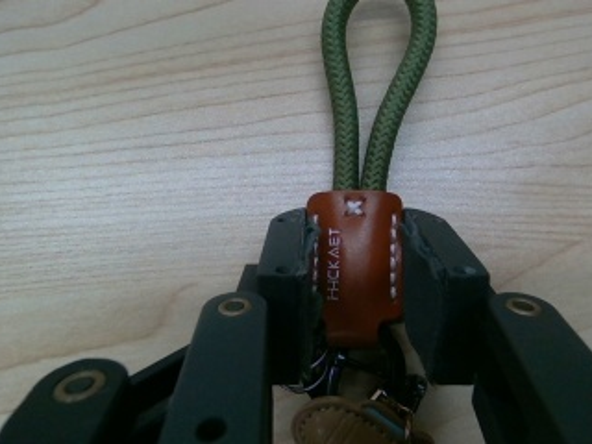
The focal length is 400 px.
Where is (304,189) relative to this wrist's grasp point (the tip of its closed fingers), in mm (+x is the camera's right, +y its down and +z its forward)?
(-14, -16, 3)

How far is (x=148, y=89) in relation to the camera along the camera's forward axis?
0.12 m

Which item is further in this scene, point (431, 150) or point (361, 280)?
point (431, 150)

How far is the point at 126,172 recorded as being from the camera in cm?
11.9

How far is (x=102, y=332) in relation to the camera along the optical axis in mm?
114

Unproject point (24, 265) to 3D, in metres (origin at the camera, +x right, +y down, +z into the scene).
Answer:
(-0.076, 0.012, 0.118)

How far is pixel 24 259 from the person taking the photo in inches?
4.65

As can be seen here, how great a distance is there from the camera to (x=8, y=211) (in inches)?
4.74

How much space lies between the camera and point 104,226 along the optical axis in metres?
0.12

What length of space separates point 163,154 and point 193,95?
0.064 feet

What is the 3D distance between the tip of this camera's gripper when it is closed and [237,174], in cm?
3.9

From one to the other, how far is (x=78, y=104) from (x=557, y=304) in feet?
0.49

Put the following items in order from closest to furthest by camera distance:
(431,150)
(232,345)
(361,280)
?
(232,345)
(361,280)
(431,150)

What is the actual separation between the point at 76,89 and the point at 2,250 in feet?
0.17

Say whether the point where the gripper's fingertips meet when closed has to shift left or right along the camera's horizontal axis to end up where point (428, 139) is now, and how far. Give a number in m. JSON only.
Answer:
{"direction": "right", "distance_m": 0.022}

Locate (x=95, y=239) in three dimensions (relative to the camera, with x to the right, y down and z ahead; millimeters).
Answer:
(-57, 5, 117)

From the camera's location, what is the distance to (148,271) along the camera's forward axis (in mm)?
115

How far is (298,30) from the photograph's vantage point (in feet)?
0.40

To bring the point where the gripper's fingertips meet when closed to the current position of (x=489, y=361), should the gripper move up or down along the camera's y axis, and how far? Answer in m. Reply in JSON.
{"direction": "down", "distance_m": 0.018}

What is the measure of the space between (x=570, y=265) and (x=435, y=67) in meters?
0.07

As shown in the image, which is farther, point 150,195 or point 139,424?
point 150,195

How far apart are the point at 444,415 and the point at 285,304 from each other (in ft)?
0.18

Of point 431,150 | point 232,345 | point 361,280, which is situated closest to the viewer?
point 232,345

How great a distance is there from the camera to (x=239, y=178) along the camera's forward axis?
11.6cm

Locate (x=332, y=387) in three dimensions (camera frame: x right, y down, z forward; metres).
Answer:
(0.008, 0.036, 0.086)

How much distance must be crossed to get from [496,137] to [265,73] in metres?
0.07

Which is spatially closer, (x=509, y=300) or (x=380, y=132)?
(x=509, y=300)
